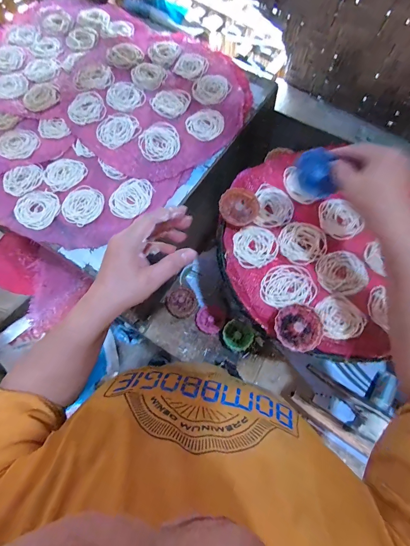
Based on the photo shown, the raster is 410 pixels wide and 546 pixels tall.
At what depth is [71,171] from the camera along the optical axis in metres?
0.517

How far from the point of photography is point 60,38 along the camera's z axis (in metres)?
0.640

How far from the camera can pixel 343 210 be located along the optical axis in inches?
18.75

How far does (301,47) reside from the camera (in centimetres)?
71.2

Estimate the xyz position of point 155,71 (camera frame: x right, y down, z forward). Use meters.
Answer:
(-0.099, -0.405, 0.592)

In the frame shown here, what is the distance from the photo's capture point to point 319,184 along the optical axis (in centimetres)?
37.5

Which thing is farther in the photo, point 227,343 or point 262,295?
point 227,343

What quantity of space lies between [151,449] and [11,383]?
0.196m

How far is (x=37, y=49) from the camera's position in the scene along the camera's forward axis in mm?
613

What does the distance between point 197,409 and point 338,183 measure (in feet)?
1.000

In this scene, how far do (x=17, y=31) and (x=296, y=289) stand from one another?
81.3 centimetres

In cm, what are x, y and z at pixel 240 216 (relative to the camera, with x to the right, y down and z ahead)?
(5.6, -8.9, 46.3)

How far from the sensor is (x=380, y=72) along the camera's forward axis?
638 mm

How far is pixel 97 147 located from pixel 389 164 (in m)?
0.459

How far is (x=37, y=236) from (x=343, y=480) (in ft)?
1.653

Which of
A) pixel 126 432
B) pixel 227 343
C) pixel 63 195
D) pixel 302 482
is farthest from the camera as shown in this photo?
pixel 227 343

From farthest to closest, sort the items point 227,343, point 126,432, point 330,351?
point 227,343 → point 330,351 → point 126,432

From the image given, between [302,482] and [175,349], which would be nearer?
[302,482]

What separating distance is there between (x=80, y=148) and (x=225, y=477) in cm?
54.7

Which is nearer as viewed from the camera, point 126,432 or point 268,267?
point 126,432

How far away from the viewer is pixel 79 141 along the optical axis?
0.537 metres

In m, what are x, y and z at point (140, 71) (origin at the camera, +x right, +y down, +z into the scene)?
(-0.128, -0.401, 0.588)

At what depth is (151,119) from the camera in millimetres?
543
